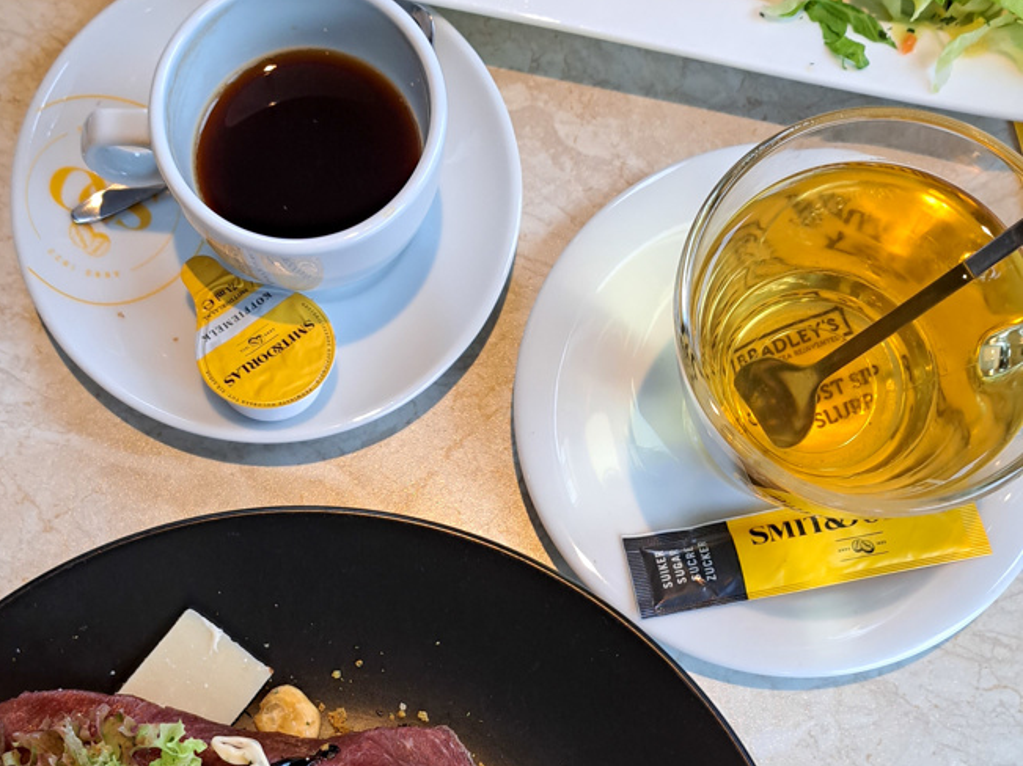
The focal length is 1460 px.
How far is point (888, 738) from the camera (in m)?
0.447
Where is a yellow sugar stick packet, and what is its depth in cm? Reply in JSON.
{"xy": [789, 556], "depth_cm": 40.8}
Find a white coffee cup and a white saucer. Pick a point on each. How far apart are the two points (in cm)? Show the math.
White coffee cup: pixel (236, 52), depth ≈ 40.6 cm
White saucer: pixel (143, 262), depth ≈ 42.8 cm
Offset across the image ≈ 6.2 cm
Depth offset = 42.8 - 40.6 = 2.2 cm
Distance = sqrt(offset across the image^2 + depth offset^2) = sqrt(6.2^2 + 2.2^2) = 6.6 cm
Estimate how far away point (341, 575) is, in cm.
42.1
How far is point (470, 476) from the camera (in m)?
0.453
